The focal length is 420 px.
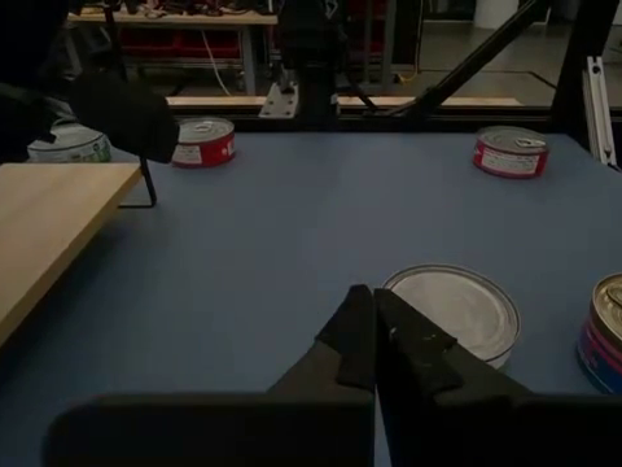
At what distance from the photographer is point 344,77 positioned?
589 millimetres

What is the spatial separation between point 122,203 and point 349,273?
9.93 inches

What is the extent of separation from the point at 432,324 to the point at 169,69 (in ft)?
12.398

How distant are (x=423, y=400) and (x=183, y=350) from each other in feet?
0.795

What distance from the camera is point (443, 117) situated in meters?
0.602

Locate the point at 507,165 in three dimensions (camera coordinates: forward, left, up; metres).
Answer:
(0.466, -0.225, 0.078)

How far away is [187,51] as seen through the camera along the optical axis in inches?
125.87

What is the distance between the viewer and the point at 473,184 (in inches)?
18.10

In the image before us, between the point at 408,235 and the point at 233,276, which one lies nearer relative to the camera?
the point at 233,276

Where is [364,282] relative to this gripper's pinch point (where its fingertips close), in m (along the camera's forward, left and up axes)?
(0.220, -0.025, -0.018)

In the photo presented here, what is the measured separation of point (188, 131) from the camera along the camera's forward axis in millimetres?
523

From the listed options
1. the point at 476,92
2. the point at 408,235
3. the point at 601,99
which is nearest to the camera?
the point at 408,235

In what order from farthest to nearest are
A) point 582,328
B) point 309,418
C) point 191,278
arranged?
point 191,278 → point 582,328 → point 309,418

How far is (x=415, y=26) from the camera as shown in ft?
11.623

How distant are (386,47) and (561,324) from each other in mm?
3550

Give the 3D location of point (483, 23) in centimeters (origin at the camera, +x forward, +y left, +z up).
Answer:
(501.4, -213.1, 257.9)

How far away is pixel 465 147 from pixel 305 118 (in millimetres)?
227

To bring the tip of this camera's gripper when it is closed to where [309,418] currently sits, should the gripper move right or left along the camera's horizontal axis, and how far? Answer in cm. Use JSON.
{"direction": "left", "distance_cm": 1.8}

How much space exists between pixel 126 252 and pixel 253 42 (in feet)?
9.585

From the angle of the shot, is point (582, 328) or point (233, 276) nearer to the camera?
point (582, 328)

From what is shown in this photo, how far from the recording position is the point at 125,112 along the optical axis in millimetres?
193

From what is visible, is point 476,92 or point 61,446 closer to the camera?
point 61,446

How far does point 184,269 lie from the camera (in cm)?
34.8

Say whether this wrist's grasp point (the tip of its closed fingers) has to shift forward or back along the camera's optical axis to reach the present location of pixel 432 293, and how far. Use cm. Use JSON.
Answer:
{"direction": "forward", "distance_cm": 16.0}

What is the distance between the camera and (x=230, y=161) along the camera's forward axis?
52.6 cm

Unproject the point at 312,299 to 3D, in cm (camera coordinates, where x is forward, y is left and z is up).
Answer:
(31.4, -0.2, -4.9)

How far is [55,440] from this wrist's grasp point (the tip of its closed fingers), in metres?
0.082
